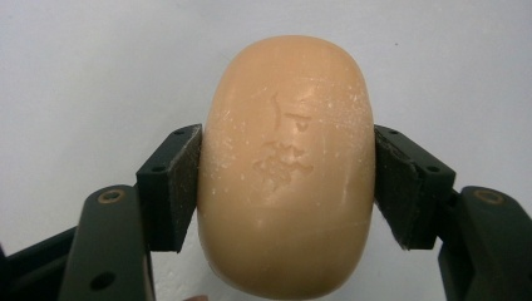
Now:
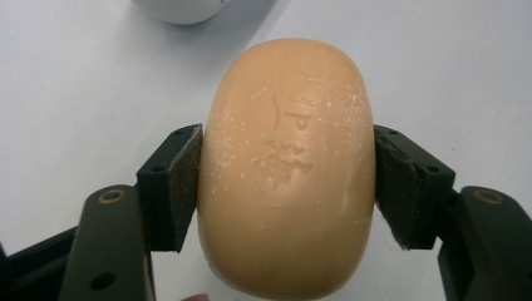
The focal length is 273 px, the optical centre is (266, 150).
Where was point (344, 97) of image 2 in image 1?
moved
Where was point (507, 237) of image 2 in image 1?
on the gripper
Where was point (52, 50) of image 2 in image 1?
out of view
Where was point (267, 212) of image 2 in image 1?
moved
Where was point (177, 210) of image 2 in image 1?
on the gripper
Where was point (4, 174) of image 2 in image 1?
out of view
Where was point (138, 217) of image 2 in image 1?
on the gripper
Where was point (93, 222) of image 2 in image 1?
on the gripper
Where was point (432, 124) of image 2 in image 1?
[376, 21]
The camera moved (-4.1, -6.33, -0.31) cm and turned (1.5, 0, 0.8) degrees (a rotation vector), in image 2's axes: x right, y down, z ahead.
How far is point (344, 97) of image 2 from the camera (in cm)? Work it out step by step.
Same point in image 1: it moved, so can't triangulate
Depth ≈ 8.6 cm
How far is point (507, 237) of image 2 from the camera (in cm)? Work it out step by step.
Same point in image 1: it moves with the camera, so can't triangulate
Depth ≈ 5.6 cm
